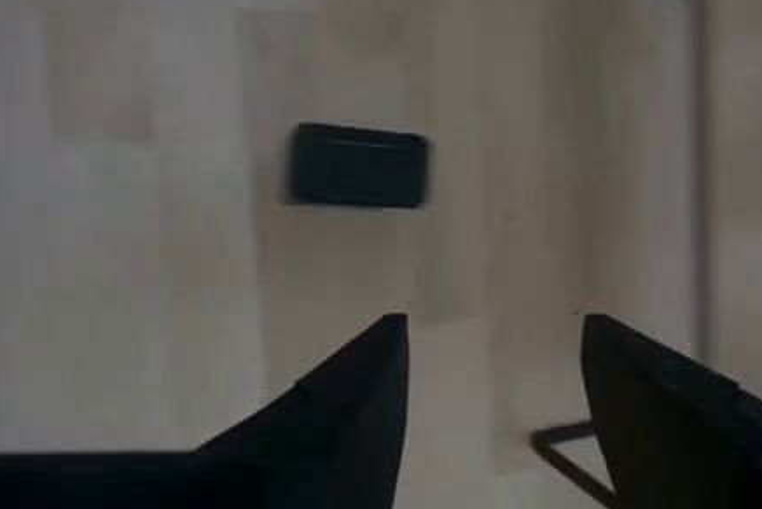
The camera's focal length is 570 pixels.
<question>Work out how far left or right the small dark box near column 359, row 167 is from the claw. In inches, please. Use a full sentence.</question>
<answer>Taken left-right from the claw, the small dark box near column 359, row 167 is located 1.8 in to the left.</answer>
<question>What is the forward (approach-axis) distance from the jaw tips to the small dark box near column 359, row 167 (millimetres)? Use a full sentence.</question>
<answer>Moving straight along its axis, the tool tip reaches the level of the small dark box near column 359, row 167 after 130 mm.</answer>
